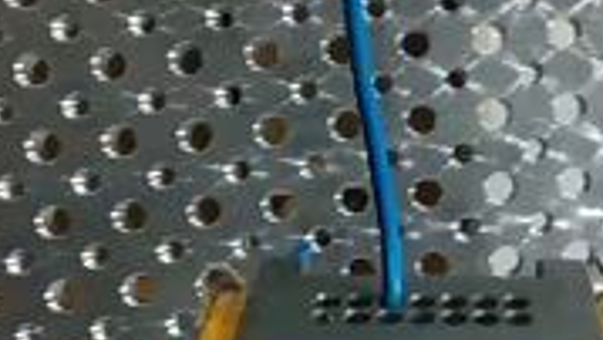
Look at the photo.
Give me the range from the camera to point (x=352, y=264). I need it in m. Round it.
0.29 m
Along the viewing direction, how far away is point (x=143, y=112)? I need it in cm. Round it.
28 cm
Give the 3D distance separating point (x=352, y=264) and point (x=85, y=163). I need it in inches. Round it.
3 in
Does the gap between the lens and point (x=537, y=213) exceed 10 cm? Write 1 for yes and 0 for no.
1
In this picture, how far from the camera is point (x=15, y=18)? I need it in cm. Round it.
29 cm
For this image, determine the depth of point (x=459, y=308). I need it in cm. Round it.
12 cm
